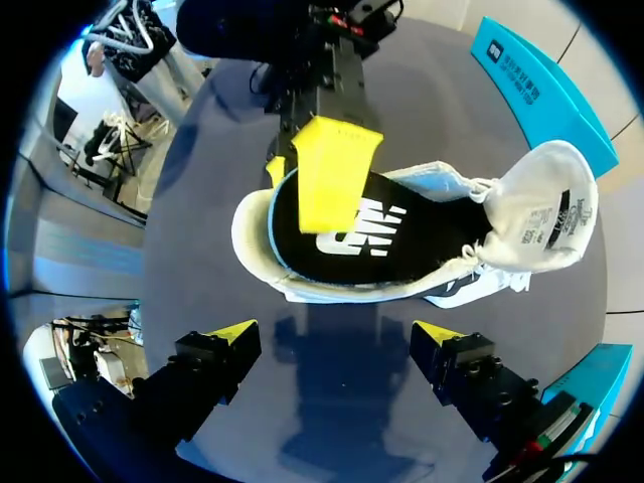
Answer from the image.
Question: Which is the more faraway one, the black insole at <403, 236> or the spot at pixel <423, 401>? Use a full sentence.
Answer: Comparing the spot at pixel <423, 401> and the black insole at <403, 236>, the more distant object is the spot at pixel <423, 401>.

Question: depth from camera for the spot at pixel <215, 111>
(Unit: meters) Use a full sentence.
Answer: In this image, the depth of the spot at pixel <215, 111> is roughly 0.263 m.

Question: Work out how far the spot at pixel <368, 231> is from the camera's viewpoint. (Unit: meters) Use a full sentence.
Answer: The spot at pixel <368, 231> lies at roughly 0.105 m from the camera.

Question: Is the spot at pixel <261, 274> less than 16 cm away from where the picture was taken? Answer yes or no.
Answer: Yes

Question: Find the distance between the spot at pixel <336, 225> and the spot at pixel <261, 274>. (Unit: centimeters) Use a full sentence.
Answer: A string stretched from the spot at pixel <336, 225> to the spot at pixel <261, 274> would measure 5.0 cm.

